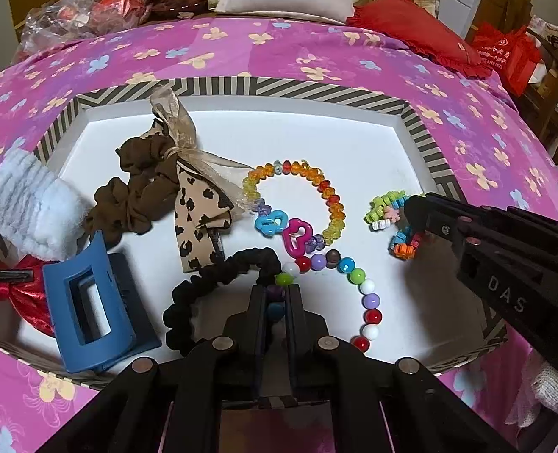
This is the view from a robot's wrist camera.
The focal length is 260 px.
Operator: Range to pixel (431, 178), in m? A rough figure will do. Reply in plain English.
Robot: Close to 0.19 meters.
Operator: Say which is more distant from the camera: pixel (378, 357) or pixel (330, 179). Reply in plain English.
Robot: Looks like pixel (330, 179).
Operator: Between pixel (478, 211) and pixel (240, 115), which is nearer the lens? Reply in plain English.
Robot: pixel (478, 211)
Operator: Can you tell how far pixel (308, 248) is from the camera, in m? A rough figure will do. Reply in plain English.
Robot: Approximately 0.15 meters.
